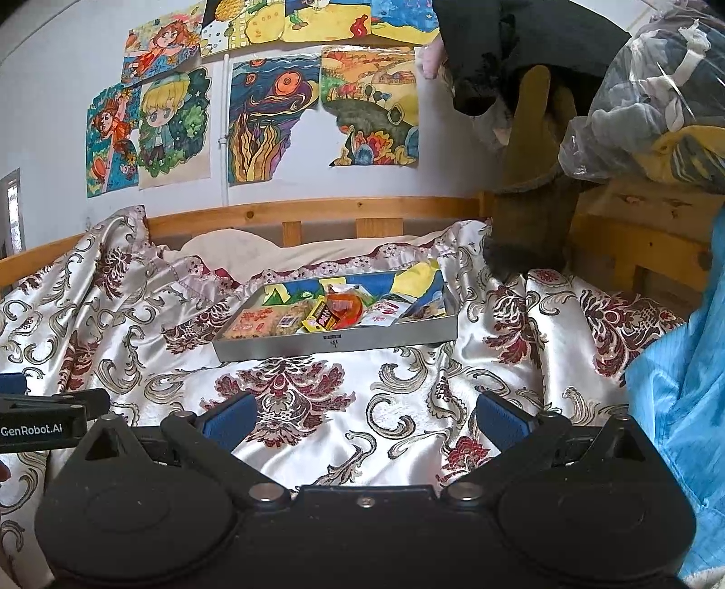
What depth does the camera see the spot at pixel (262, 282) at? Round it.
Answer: 28 inches
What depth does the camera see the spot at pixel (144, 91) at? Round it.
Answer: 28 inches
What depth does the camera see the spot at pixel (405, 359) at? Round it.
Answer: 16 inches
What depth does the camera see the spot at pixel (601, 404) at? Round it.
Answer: 10 inches
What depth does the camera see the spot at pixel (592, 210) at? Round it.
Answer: 18 inches
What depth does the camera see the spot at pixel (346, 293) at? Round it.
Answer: 20 inches
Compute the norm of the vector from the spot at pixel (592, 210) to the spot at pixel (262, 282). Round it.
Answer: 26 inches
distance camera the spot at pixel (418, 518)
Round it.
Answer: 2 inches
